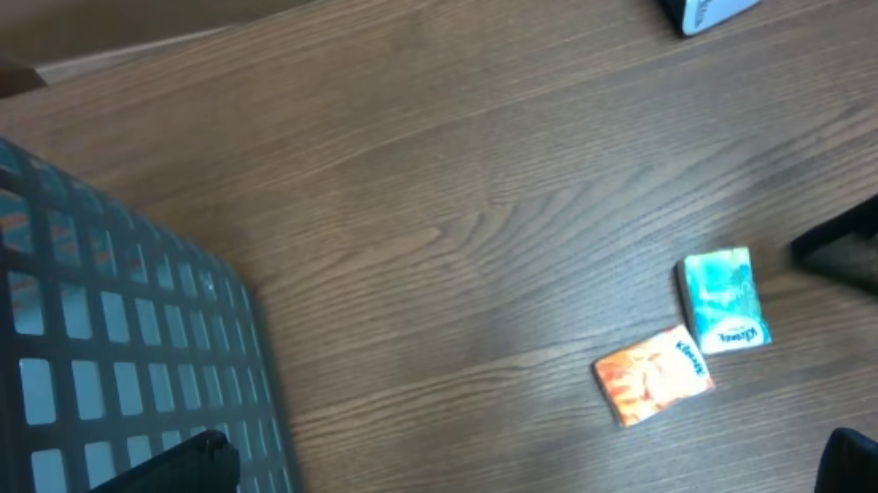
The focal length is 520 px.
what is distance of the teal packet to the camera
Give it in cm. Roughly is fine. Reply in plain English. The depth is 38 cm.
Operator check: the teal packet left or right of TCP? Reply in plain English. Right, no doubt.
